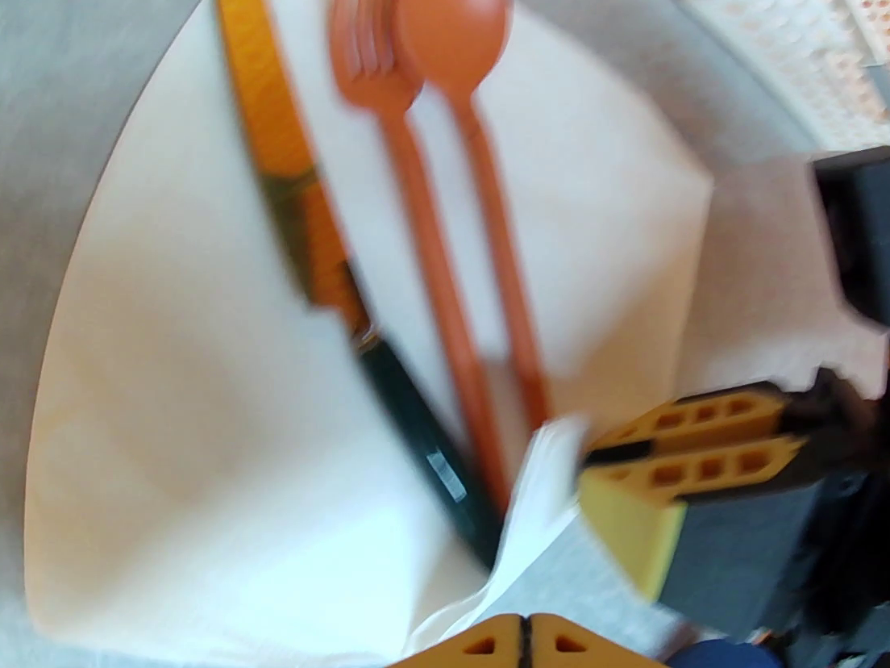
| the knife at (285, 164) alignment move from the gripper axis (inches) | 2 left, 3 up |
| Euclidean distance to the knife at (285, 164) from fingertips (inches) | 4 |
